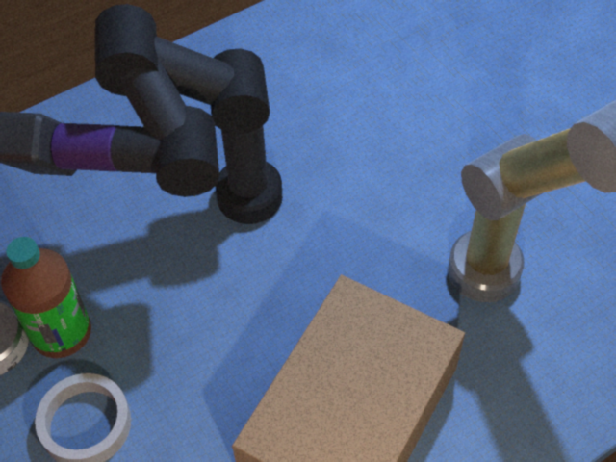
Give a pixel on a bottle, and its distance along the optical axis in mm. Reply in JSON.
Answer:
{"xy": [45, 299], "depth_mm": 984}

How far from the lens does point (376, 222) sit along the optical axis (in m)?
1.176

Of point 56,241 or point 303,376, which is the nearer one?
point 303,376

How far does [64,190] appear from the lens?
121.2 centimetres

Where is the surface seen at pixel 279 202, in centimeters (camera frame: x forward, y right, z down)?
(117.8, -3.5, -3.5)

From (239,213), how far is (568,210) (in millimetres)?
400

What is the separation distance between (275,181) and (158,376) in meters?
0.274

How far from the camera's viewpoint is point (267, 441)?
36.73 inches

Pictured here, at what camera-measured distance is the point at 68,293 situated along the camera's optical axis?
39.76 inches

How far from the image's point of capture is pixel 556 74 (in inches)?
51.46

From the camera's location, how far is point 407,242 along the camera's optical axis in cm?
116.0

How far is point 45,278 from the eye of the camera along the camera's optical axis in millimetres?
979

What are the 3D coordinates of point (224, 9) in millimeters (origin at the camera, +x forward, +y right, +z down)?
(2502, -215, -573)

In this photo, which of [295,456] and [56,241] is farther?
[56,241]

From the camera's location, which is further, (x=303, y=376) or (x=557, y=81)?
(x=557, y=81)

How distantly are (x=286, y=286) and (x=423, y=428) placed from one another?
234mm

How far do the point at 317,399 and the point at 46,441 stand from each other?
28.7 cm

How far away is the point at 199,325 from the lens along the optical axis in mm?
1101
